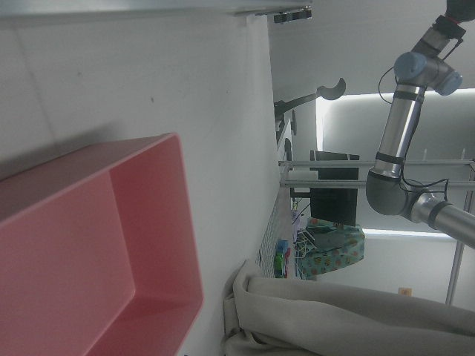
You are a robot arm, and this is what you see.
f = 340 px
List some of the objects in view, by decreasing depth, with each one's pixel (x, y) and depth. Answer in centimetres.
beige cloth: [266, 317], 79.3 cm
pink plastic bin: [98, 256], 40.9 cm

